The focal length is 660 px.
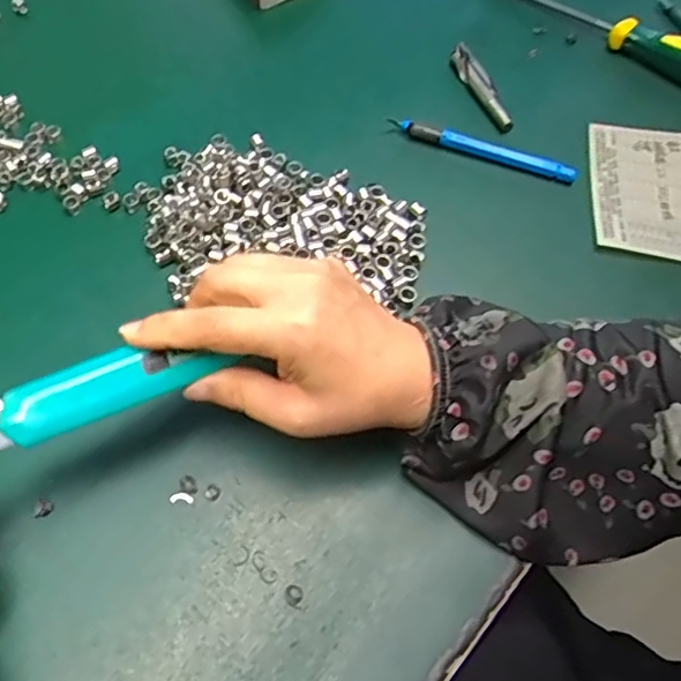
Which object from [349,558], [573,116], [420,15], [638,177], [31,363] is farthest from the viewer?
[573,116]

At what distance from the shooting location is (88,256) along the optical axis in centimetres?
39.6

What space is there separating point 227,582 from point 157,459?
68mm

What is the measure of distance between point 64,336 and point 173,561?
0.144 m

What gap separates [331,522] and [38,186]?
281 mm

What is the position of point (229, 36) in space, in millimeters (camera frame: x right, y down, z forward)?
(-91, -250, 511)

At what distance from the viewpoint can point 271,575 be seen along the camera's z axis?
321 mm

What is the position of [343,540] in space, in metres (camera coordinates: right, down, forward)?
(0.000, 0.095, 0.331)

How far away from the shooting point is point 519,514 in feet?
1.043

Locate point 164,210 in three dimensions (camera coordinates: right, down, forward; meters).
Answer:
(-0.109, -0.080, 0.389)

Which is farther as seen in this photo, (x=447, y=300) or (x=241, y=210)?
(x=241, y=210)

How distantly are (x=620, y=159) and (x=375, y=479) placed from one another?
28.1 cm

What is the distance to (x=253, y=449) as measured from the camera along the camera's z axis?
345 mm

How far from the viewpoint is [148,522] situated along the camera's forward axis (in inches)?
12.84

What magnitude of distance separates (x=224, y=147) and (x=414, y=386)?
0.220 meters

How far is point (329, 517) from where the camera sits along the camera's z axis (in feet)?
1.102

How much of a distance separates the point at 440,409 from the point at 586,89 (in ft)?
1.228

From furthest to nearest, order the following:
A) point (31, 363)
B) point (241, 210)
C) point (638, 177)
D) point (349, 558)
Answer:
point (638, 177)
point (241, 210)
point (31, 363)
point (349, 558)

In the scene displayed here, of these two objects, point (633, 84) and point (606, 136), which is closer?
point (606, 136)

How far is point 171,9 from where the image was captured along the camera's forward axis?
1.721 feet

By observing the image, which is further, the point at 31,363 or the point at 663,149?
the point at 663,149

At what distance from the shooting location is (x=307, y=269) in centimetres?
29.3

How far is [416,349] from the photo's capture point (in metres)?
0.305
